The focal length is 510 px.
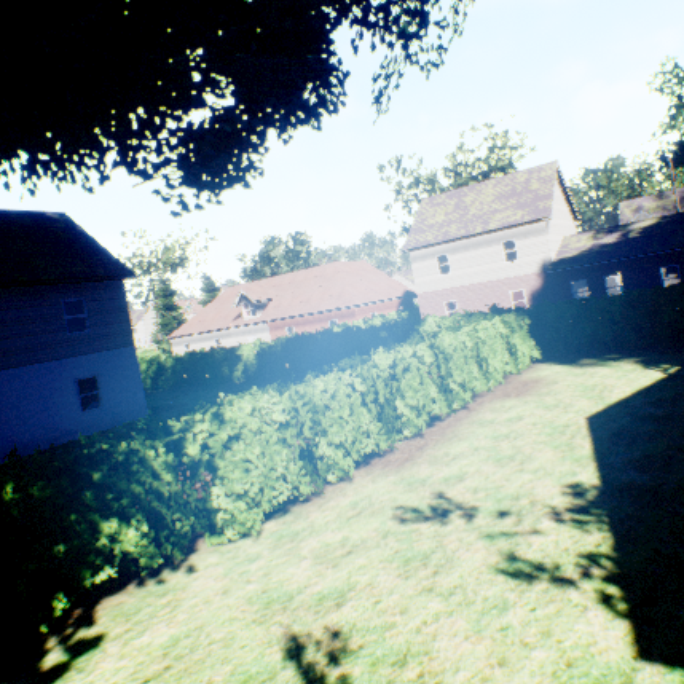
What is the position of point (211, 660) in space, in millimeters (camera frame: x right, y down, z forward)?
(-1463, 3576, 6122)

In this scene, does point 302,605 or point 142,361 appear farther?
point 142,361

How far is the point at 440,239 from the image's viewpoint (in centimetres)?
3706

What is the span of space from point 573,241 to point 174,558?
112 feet

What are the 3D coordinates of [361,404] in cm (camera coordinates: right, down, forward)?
(46, 139, 1179)

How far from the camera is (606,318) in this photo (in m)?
19.2

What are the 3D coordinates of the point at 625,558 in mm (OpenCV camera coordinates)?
(3509, 2651, 6427)

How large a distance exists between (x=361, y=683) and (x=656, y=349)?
1778 centimetres

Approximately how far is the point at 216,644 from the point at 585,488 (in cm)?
603

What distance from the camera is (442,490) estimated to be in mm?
9619

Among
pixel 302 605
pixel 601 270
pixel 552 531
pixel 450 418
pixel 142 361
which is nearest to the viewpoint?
pixel 302 605

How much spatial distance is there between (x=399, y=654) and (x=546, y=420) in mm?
8457

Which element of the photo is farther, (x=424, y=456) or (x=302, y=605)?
(x=424, y=456)

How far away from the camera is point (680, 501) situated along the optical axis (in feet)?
24.7

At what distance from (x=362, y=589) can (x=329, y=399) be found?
4589mm

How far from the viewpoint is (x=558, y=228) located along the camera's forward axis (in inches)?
1417

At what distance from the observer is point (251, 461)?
9.47 meters

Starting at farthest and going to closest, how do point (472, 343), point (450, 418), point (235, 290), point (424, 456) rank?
point (235, 290) → point (472, 343) → point (450, 418) → point (424, 456)

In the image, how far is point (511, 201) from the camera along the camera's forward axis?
35.7m

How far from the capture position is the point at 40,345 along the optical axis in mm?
21785

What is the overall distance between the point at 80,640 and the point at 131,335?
19.7 metres

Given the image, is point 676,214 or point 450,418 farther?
point 676,214

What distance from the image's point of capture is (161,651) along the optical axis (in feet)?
21.3
